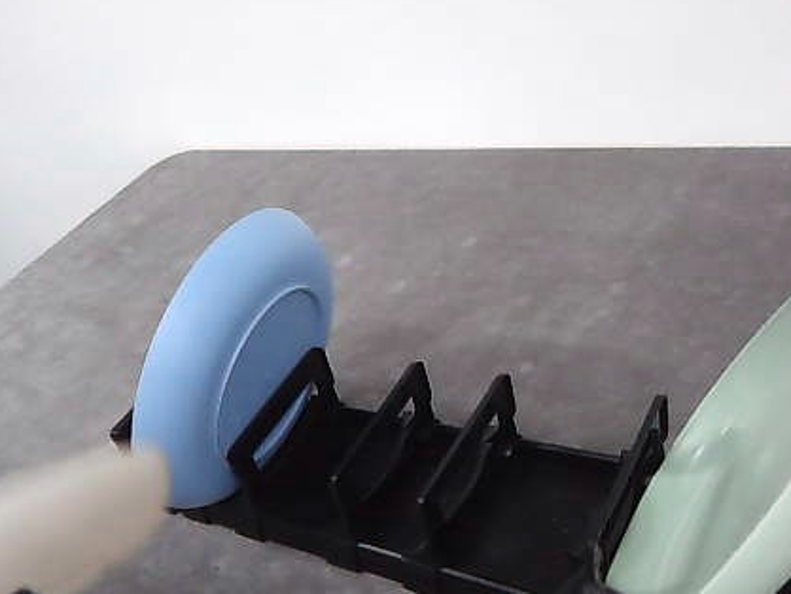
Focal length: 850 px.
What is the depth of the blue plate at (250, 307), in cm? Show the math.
Physical span: about 15.9 cm
Edge pixels: (166, 455), (305, 227)
Span in pixels = sqrt((305 - 166)^2 + (455 - 227)^2) = 267 px
Depth = focal length * physical span / span in pixels = 850 * 15.9 / 267 = 50.6 cm
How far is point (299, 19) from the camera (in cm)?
87.0
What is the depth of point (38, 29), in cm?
110.1
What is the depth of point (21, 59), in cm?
116.7
